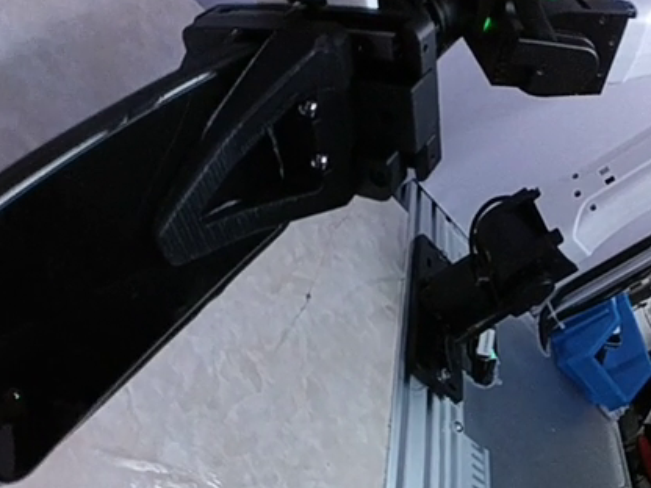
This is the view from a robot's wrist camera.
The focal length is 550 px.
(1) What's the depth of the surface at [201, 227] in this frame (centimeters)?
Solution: 16 cm
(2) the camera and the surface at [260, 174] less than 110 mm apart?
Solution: nope
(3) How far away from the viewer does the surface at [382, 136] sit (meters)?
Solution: 0.19 m
